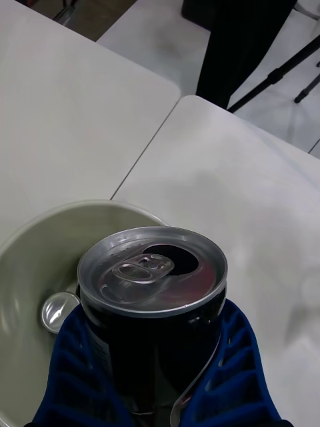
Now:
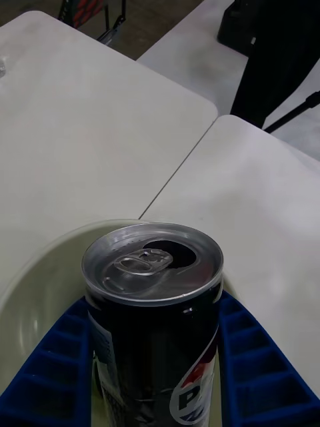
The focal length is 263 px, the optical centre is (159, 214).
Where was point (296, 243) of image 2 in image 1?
[256, 214]
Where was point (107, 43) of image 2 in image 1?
[65, 23]
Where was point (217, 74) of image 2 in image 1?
[182, 51]
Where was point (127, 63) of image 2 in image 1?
[86, 45]
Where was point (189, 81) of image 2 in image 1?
[154, 60]
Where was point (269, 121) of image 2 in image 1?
[234, 99]
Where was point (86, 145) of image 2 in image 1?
[51, 131]
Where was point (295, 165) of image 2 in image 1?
[253, 141]
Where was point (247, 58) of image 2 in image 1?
[209, 32]
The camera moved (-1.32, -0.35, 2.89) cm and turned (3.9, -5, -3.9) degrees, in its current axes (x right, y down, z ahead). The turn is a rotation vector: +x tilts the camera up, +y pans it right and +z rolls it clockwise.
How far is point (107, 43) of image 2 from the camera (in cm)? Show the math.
Same point in image 1: (65, 23)
Lens distortion: small
Corrected for the turn = (65, 23) rotated by (-3.9, 5, 3.9) degrees = (105, 48)
Parallax in y = 48 - 43 = 5 px, too small to triangulate
Depth ≈ 90.1 cm
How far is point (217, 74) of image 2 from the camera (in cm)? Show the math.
Same point in image 1: (182, 51)
Lens distortion: small
Corrected for the turn = (182, 51) rotated by (-3.9, 5, 3.9) degrees = (214, 76)
Parallax in x = 214 - 217 = -3 px, too small to triangulate
Depth ≈ 184.3 cm
